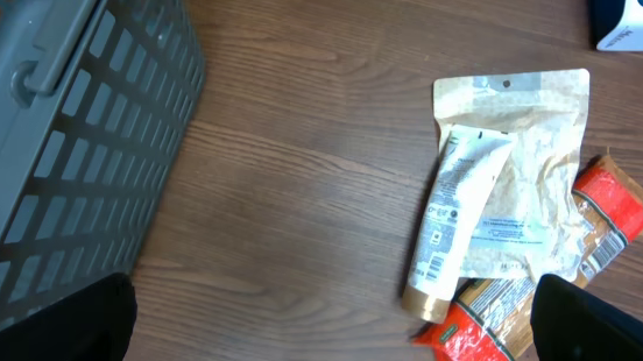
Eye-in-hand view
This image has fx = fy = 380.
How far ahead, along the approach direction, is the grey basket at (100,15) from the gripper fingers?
13.1 cm
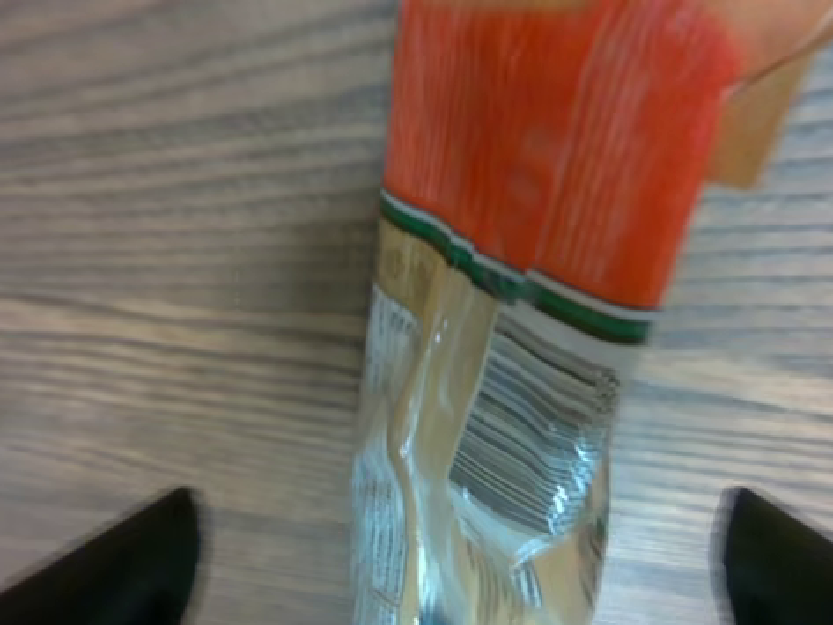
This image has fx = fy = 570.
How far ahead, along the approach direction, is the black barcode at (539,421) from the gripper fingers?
3.9 cm
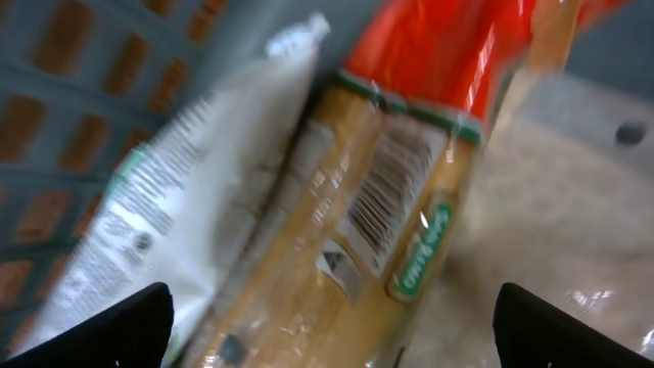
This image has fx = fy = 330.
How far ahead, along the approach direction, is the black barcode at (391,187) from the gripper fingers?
2.4 cm
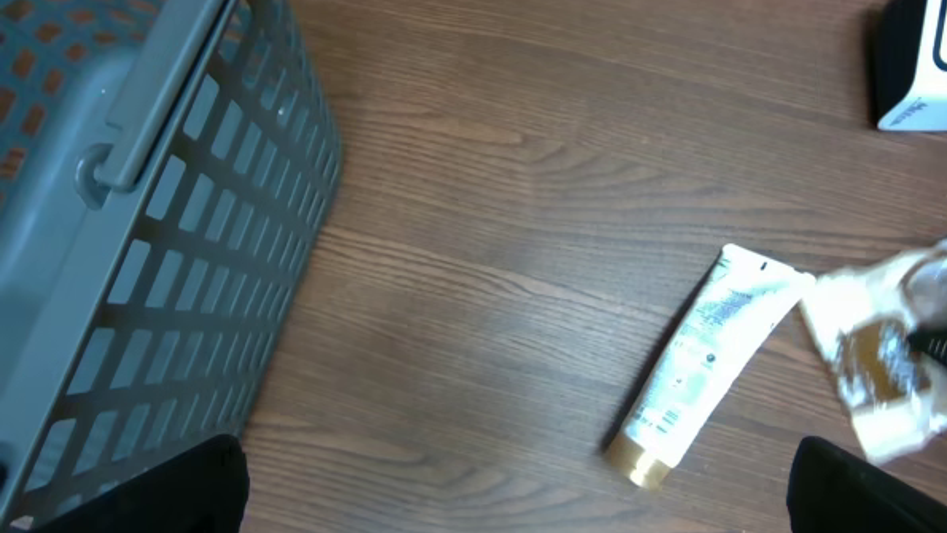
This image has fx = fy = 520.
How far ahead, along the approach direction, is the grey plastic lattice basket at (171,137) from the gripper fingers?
12.3 cm
